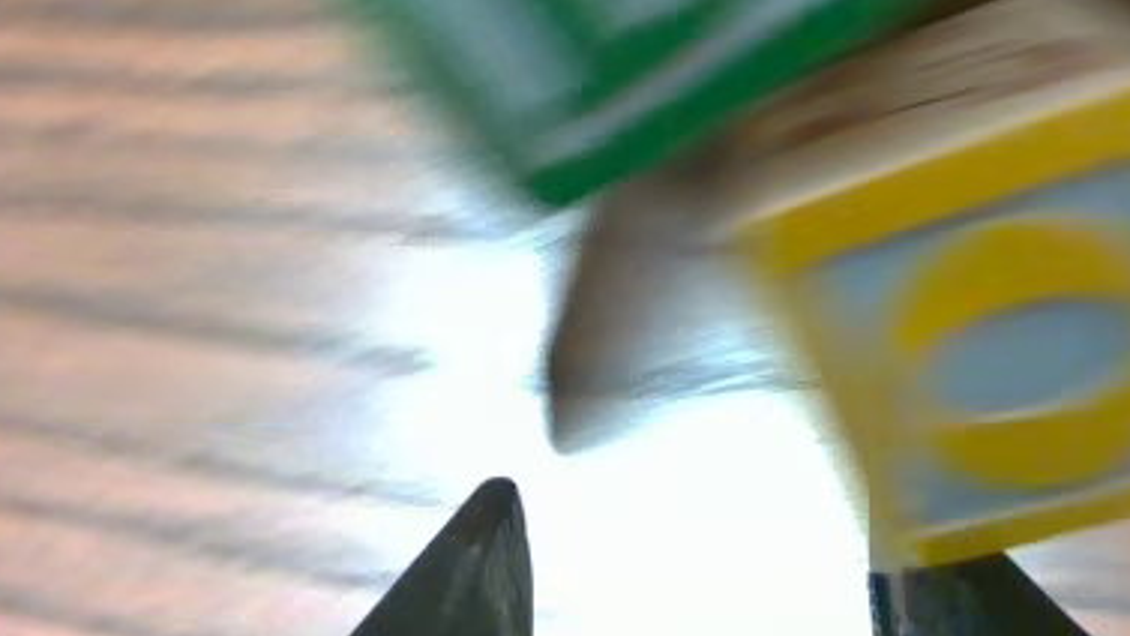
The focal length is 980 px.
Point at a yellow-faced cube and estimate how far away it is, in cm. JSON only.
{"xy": [1008, 214], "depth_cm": 6.1}
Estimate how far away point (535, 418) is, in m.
0.106
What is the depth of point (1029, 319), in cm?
6.3
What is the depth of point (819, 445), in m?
0.102
